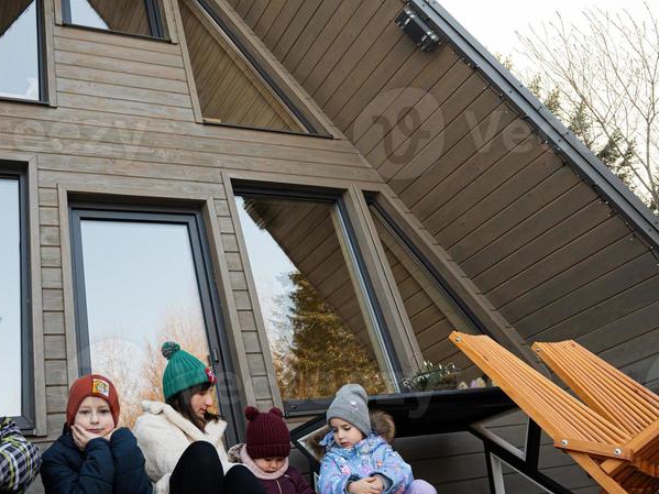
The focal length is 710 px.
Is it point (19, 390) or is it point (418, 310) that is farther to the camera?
point (418, 310)

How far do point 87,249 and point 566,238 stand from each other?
9.92ft

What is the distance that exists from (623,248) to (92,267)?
3.18 meters

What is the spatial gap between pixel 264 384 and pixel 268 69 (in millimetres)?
2721

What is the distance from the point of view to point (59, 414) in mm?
3490

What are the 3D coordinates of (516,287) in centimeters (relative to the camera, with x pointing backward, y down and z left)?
(-535, 25, -124)

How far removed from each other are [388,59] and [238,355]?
2349 mm

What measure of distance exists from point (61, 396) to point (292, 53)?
3.37m

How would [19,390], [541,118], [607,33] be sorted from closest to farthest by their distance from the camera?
[19,390], [541,118], [607,33]

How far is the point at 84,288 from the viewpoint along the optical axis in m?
3.96

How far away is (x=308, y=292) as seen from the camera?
16.3 ft

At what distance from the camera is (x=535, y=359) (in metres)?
5.47

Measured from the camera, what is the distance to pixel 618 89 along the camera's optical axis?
10.3m

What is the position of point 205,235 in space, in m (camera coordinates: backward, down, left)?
(-4.59, -0.08, 0.83)

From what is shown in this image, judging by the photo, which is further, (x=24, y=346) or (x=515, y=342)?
(x=515, y=342)

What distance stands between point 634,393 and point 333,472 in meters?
1.48

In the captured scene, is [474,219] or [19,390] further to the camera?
[474,219]

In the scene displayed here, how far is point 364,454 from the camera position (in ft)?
10.7

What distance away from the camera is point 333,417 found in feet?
11.1

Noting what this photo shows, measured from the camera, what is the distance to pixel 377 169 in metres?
5.68

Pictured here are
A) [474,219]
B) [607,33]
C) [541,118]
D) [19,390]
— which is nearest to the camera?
[19,390]

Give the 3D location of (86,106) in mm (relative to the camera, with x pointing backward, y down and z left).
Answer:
(-4525, -957, 1652)

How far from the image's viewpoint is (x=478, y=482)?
4.62 meters
